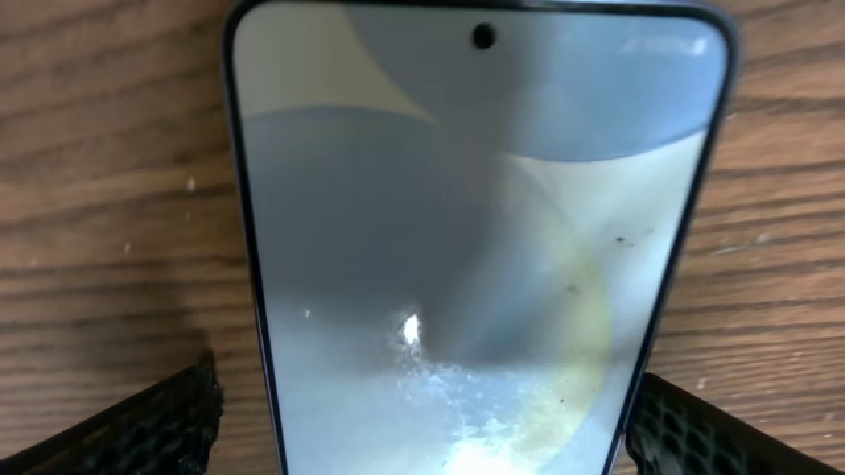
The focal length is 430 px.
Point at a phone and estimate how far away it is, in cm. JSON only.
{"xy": [473, 137], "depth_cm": 6.9}
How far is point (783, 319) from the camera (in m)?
0.091
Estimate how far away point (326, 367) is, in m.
0.088
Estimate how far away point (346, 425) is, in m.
0.095
